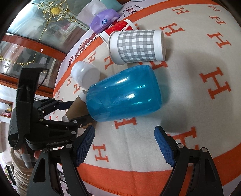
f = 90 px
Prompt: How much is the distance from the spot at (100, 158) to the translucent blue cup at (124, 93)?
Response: approx 0.172 meters

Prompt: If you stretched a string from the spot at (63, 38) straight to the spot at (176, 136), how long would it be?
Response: Somewhere around 0.893 meters.

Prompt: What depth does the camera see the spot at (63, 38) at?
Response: 0.489 meters from the camera.

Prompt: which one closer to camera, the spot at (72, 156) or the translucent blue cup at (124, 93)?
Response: The spot at (72, 156), it seems.

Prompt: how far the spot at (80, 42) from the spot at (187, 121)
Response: Estimated: 0.697 meters.

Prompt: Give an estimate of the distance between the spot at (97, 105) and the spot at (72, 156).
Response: Just about 0.080 meters.

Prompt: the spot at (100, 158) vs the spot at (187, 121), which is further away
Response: It's the spot at (100, 158).

